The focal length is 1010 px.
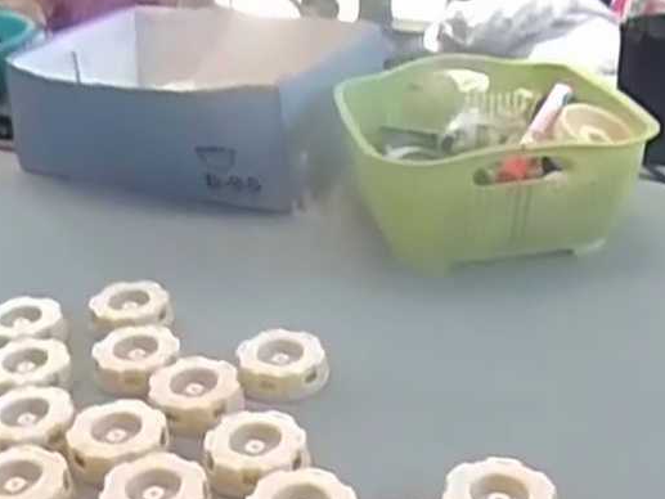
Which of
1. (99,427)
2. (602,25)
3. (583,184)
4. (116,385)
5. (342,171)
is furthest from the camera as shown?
(602,25)

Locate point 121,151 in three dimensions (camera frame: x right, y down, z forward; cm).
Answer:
(-20.7, -9.6, 98.6)

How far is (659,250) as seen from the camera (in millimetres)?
847

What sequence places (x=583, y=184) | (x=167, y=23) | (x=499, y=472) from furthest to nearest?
(x=167, y=23), (x=583, y=184), (x=499, y=472)

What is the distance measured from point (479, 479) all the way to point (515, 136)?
0.408 m

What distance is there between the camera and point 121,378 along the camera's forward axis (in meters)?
0.684

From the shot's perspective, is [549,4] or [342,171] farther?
[549,4]

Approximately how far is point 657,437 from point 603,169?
235 millimetres

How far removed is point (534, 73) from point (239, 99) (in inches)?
11.31

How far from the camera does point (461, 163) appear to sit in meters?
0.776

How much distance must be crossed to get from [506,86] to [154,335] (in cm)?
43.4

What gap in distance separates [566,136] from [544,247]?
0.308ft

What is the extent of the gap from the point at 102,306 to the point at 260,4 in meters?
1.121

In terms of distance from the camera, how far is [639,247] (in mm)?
846

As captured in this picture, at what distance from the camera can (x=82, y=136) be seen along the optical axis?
1000mm

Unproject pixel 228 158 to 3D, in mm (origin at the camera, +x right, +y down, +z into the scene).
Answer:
(-98, -86, 954)

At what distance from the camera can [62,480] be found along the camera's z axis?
1.911 ft

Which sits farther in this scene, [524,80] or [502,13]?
[502,13]

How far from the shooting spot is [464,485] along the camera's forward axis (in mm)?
561

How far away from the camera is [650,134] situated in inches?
31.46

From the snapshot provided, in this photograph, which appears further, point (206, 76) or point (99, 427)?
point (206, 76)

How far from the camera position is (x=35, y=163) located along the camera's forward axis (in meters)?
1.043

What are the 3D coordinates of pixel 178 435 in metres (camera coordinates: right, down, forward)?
(-0.098, 0.118, 0.638)
